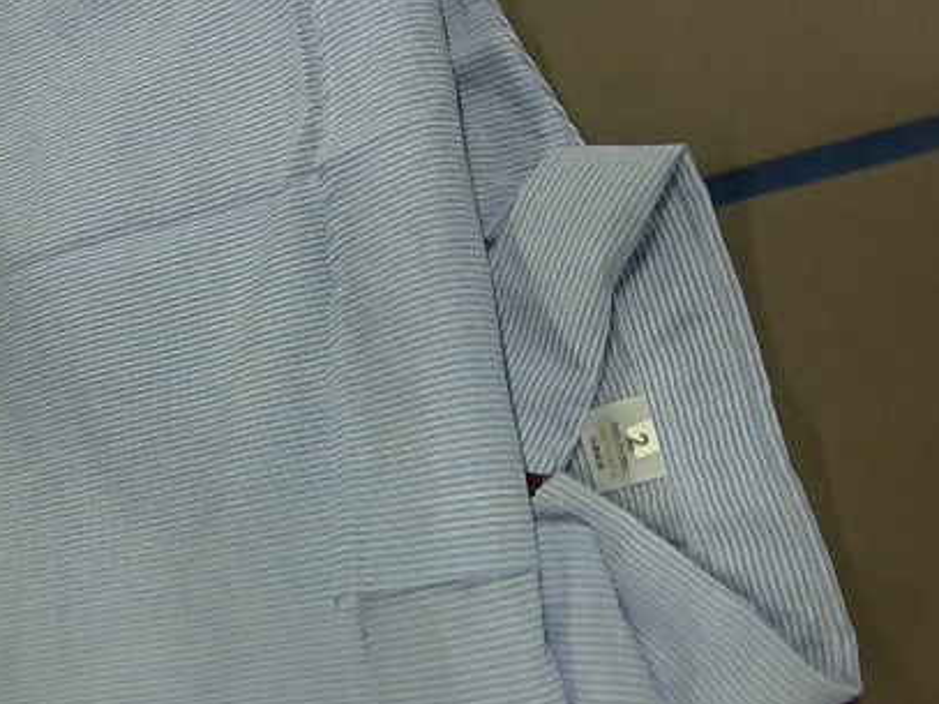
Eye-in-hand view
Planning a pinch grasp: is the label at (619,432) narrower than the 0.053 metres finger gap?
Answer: yes
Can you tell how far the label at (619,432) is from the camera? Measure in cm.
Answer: 32.3 centimetres
